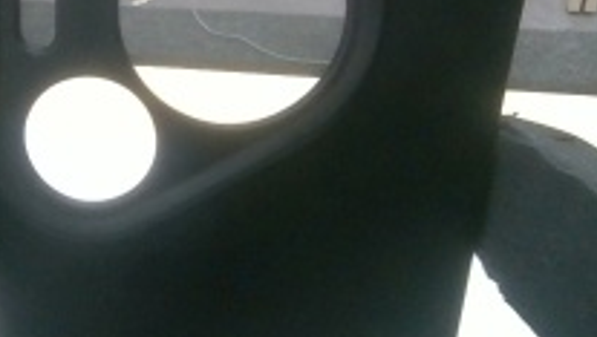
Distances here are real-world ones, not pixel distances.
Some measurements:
Checking: how far is point 1,122 from point 50,228? Reply in plain English. -> Roughly 1.6cm.
Checking: how far is point 33,254 from point 534,76? Reply in plain English. -> Roughly 167.6cm.
Checking: how far is point 131,257 from point 266,44? Reply in plain English. -> Roughly 158.3cm.
I'd like the distance from the camera to point 266,44. Reply in plain English. -> The camera is 162.9cm from point 266,44.
Nearer to camera: point 131,257, or point 534,76? Reply in plain English. -> That's point 131,257.
Say the depth of point 434,108. Reply in plain English. -> About 8.5cm from the camera.
